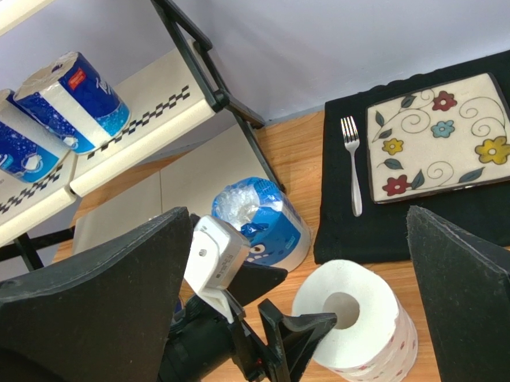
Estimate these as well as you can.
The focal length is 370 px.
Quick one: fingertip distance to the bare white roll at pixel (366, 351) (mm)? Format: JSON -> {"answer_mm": 248}
